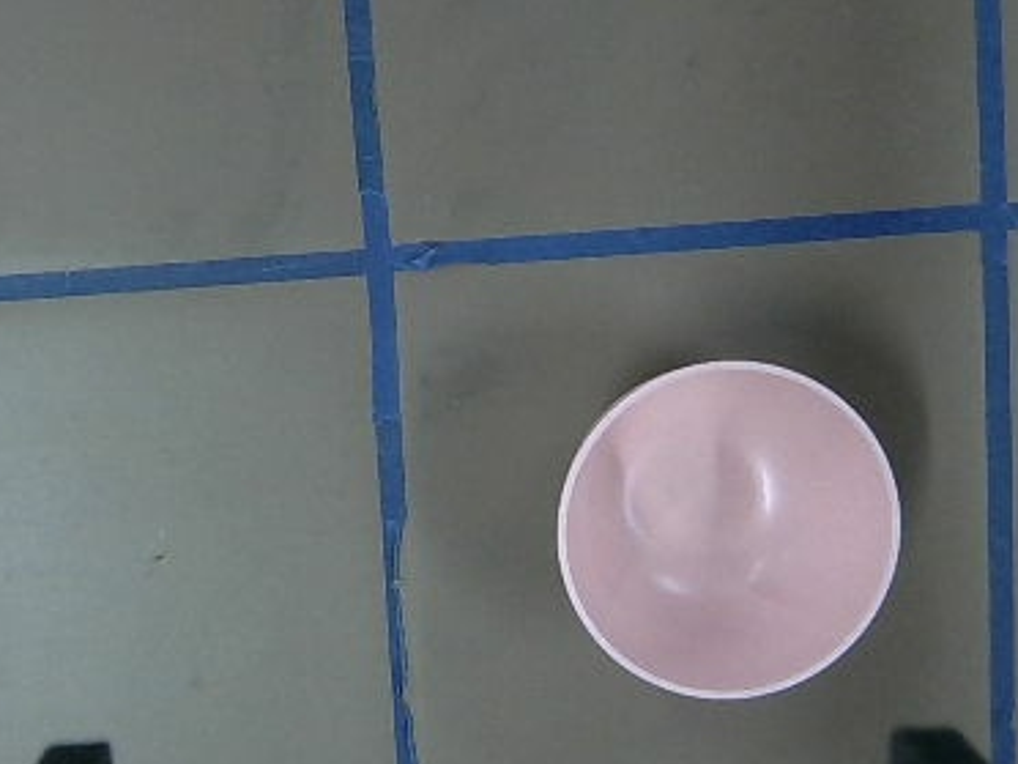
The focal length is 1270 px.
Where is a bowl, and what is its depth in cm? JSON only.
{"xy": [732, 494], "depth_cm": 48.0}
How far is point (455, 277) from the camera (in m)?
0.479
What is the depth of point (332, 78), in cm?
47.1
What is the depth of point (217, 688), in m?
0.494
